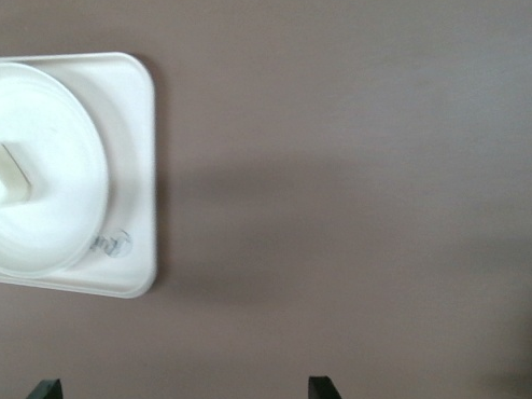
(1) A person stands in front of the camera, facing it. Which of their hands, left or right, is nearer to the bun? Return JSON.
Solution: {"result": "right"}
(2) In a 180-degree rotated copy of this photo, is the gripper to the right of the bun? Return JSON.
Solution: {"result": "no"}
